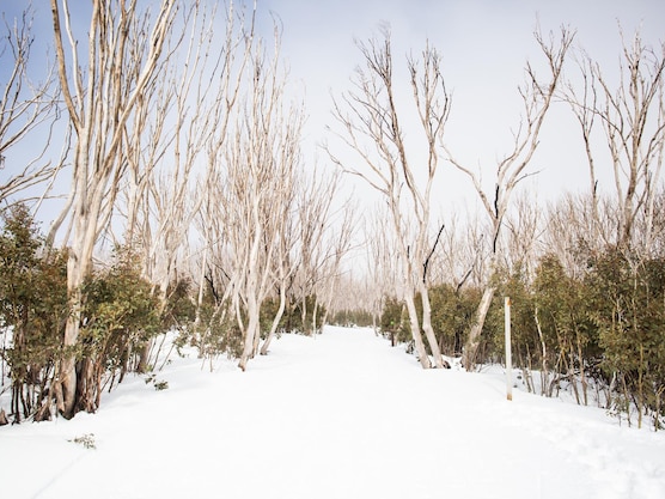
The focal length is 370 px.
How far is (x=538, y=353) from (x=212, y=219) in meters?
8.41

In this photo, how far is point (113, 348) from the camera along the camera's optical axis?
12.7 feet

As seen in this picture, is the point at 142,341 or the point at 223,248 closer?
the point at 142,341

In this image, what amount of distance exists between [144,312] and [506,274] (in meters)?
4.94

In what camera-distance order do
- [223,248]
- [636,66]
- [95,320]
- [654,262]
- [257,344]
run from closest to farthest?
[95,320] < [654,262] < [636,66] < [257,344] < [223,248]

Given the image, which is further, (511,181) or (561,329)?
(511,181)

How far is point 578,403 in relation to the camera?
4694 millimetres

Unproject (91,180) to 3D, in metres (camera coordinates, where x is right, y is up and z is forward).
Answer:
(-2.38, 0.69, 3.73)

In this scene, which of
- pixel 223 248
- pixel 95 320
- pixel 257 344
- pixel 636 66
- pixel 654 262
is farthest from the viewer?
pixel 223 248

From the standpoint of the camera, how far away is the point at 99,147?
3716 mm

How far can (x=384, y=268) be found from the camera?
21389 millimetres

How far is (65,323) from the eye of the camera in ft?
11.1

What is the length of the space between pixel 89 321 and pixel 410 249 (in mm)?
6714

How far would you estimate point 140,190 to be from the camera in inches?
216

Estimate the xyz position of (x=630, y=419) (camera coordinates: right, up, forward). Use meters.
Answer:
(3.13, -1.78, 3.82)

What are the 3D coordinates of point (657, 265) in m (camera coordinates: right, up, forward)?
(3.69, -0.18, 4.14)

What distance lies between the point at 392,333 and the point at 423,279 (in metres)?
6.72

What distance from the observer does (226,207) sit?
8857mm

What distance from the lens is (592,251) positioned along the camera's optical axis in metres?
4.89

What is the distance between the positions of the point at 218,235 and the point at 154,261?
4215 millimetres

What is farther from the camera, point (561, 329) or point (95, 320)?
point (561, 329)

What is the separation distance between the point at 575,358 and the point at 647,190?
2990 mm

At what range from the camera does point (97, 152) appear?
3716mm
